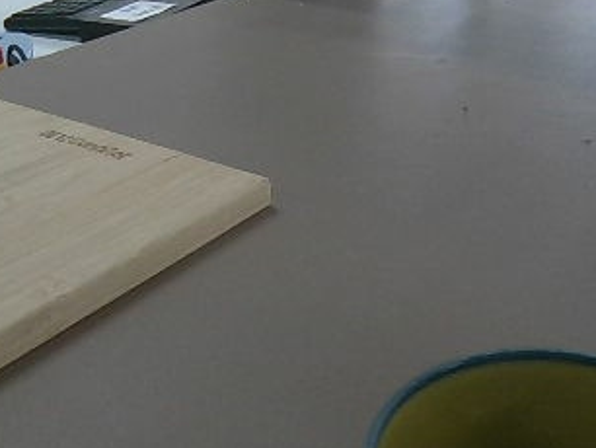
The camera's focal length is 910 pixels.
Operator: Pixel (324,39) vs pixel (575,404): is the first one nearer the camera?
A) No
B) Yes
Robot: A)
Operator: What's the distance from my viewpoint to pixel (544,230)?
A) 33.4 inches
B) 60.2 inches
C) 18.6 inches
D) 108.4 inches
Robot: C)
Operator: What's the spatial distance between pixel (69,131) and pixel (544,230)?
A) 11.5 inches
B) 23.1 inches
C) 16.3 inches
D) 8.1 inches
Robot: A)
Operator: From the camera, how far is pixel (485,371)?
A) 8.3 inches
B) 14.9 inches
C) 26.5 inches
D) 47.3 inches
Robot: A)
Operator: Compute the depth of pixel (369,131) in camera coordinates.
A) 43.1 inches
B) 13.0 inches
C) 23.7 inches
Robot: C)
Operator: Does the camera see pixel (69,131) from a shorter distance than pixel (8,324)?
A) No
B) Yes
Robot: A)
